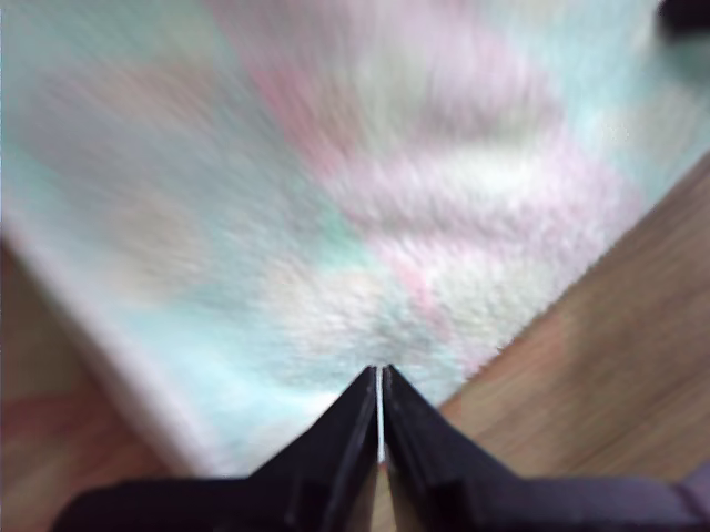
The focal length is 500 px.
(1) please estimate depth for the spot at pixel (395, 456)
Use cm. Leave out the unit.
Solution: 10.2
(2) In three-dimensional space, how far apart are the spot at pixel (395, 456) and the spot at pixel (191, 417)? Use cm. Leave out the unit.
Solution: 6.8
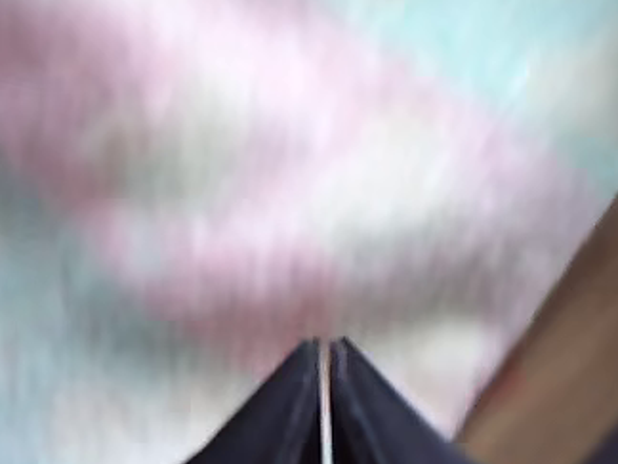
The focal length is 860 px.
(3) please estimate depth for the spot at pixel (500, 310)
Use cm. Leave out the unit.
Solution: 20.0
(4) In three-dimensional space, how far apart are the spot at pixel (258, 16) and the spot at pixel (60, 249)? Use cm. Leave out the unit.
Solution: 6.6
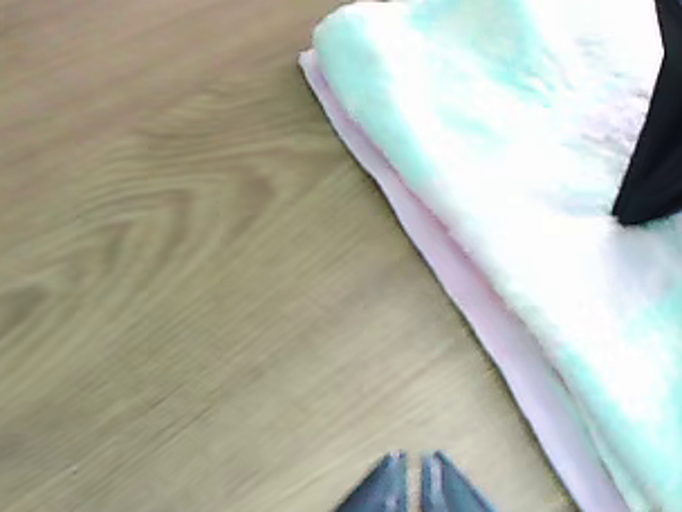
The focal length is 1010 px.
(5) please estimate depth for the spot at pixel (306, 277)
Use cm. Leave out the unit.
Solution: 35.5
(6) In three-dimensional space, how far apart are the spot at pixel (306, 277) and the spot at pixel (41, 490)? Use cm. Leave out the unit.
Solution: 11.0
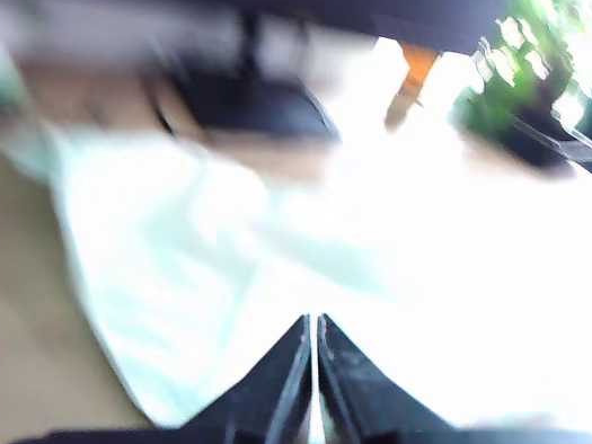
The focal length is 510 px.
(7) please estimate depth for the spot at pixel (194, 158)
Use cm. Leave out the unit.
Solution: 43.0
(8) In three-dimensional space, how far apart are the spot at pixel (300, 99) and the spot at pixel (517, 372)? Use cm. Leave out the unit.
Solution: 37.5
